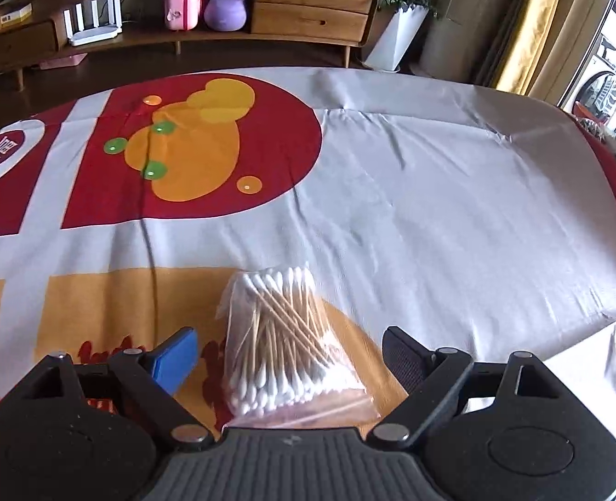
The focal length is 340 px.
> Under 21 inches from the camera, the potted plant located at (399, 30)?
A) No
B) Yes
A
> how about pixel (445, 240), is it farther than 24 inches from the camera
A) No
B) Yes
A
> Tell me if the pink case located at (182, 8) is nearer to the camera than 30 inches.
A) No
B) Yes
A
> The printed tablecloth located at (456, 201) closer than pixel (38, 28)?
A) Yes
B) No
A
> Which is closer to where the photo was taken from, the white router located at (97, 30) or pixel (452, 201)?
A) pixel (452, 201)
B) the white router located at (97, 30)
A
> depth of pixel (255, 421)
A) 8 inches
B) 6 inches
B
